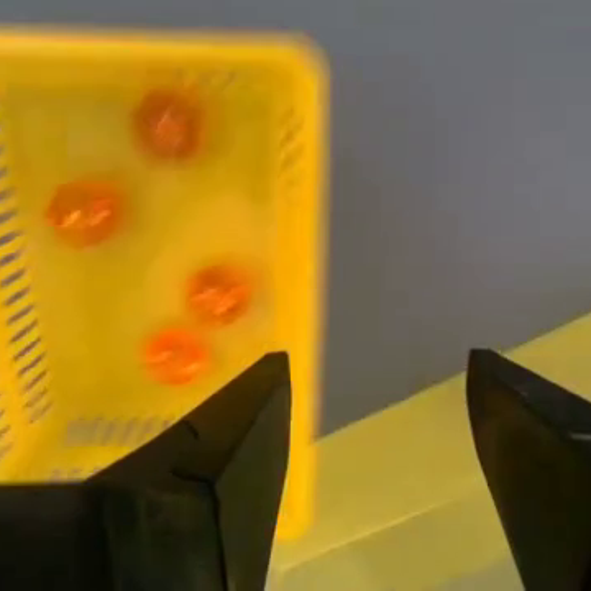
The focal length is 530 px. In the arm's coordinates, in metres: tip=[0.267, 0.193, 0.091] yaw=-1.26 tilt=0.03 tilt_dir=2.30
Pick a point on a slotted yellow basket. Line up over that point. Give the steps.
Slotted yellow basket: at (51, 247)
Spot straight below the gripper: (364, 251)
Offset right in the image ≈ -0.112 m
Offset up in the image ≈ 0.004 m
Image right, in the arm's axes = (cos(yaw), sin(yaw)) = (cos(-1.26), sin(-1.26)) = (0.306, -0.952)
Image up, in the arm's axes = (-sin(yaw), cos(yaw)) = (0.952, 0.306)
Move = offset right · image right + offset up · image up = -0.112 · (0.306, -0.952) + 0.004 · (0.952, 0.306) = (-0.030, 0.108) m
Target = tip + move = (0.267, 0.193) + (-0.030, 0.108) = (0.237, 0.301) m
Distance to move = √((-0.030)² + 0.108²) = 0.112 m
Lined up already (within 0.02 m)? 0.112 ≥ 0.02, so no
